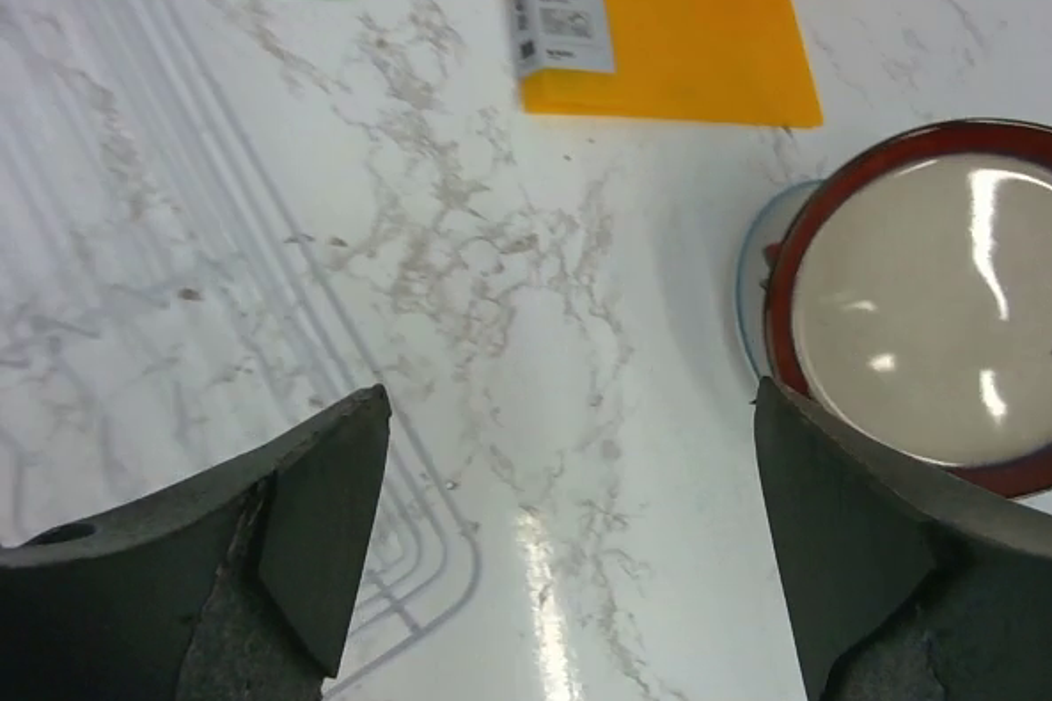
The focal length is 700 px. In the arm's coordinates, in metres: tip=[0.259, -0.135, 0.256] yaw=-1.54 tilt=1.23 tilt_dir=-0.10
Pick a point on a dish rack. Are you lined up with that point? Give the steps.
Dish rack: at (174, 323)
Spot straight below the gripper: (417, 492)
Offset right in the image: about -0.127 m
Offset up in the image: about 0.079 m
Image right, in the arm's axes = (cos(yaw), sin(yaw)) = (cos(-1.54), sin(-1.54)) = (0.031, -1.000)
Image up, in the arm's axes = (-sin(yaw), cos(yaw)) = (1.000, 0.031)
Move = offset right * image right + offset up * image up = -0.127 * (0.031, -1.000) + 0.079 * (1.000, 0.031) = (0.075, 0.129) m
Target = tip + move = (0.259, -0.135) + (0.075, 0.129) = (0.334, -0.006) m
Distance to move = sqrt(0.075^2 + 0.129^2) = 0.149 m
Lined up (within 0.02 m)? 0.149 >= 0.02, so no
